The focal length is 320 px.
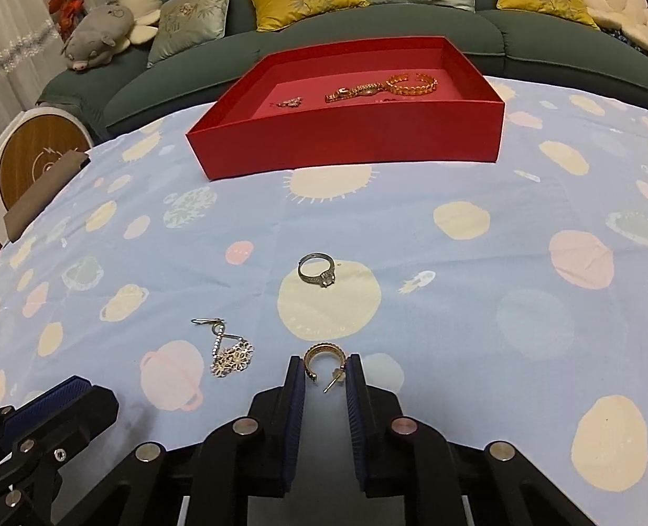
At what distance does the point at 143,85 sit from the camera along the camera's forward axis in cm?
91.0

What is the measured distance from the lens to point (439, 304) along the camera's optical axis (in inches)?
5.78

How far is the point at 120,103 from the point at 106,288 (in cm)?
113.0

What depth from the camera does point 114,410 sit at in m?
0.106

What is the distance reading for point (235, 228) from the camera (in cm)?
21.5

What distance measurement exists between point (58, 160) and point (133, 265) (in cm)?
51.1

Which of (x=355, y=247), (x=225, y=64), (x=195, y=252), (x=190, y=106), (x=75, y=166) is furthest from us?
(x=190, y=106)

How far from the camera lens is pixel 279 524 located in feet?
0.315

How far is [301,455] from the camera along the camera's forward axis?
0.376ft

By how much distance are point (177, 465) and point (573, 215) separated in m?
0.238

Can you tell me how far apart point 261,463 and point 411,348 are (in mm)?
89

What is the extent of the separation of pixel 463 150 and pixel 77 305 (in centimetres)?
32.0

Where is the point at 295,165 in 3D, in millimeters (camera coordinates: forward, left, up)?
(243, 22, 76)

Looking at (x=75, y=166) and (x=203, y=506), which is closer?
(x=203, y=506)

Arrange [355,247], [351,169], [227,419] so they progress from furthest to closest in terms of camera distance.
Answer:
[351,169] → [355,247] → [227,419]

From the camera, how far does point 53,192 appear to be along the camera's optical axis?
39.6cm

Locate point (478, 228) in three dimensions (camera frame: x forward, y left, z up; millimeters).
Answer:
(172, -90, 21)

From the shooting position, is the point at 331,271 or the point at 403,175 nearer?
the point at 331,271

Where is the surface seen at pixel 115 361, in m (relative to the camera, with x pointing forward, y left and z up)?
(0.163, 0.130, -0.059)

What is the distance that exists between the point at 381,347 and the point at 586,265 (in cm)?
12.9

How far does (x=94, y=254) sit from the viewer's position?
24.3 cm

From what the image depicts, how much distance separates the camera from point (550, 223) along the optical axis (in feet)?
0.533
